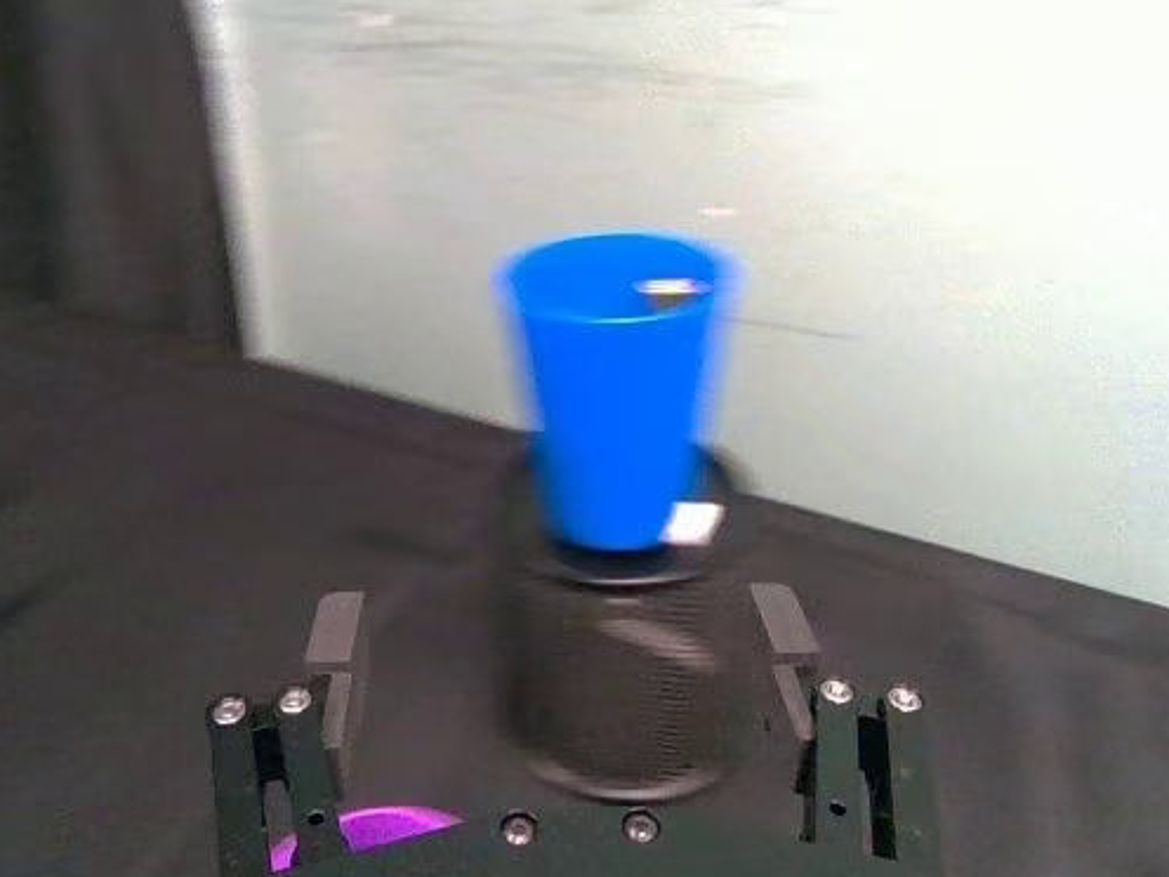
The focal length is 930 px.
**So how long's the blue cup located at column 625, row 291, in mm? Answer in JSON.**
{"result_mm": 95}

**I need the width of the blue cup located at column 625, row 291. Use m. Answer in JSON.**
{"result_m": 0.051}

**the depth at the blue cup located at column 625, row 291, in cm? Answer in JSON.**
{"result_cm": 29.0}

